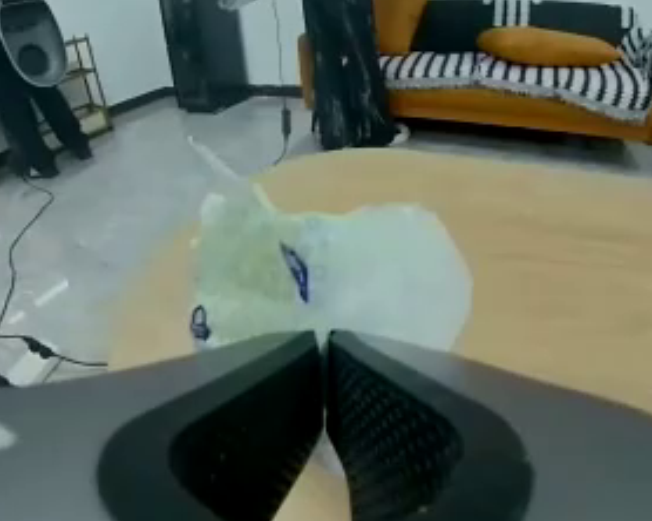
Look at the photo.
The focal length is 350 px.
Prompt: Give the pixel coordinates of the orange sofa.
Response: (x=535, y=71)

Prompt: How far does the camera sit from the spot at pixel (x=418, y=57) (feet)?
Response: 4.5

